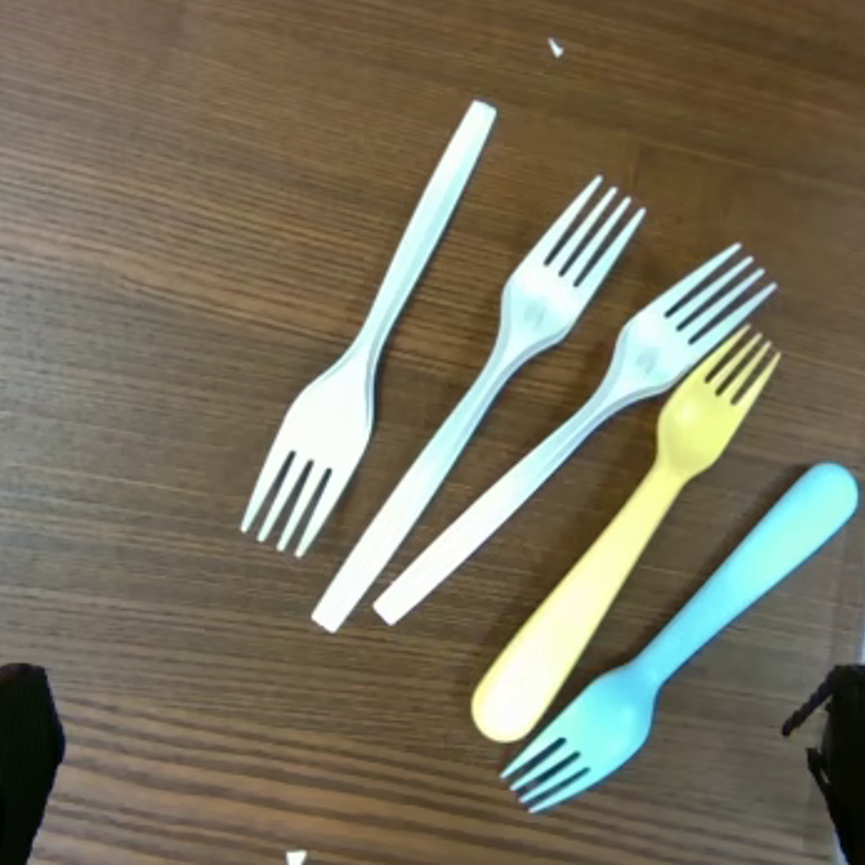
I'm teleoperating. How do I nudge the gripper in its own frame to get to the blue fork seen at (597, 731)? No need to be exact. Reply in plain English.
In the tool frame, the offset from the fingertips to the blue fork seen at (597, 731) is 5 cm right, 12 cm down and 11 cm forward.
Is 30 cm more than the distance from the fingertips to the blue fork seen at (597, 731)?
yes
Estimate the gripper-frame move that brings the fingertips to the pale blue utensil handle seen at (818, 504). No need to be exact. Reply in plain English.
The gripper should go 13 cm right, 8 cm down and 17 cm forward.
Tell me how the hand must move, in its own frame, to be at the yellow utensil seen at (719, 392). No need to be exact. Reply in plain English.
The fingertips will meet the yellow utensil seen at (719, 392) after a gripper-frame move of 10 cm right, 4 cm down and 19 cm forward.
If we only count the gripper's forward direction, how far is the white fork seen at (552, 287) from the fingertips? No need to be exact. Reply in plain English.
About 20 cm along the axis.
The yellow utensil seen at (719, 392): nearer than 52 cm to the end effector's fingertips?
yes
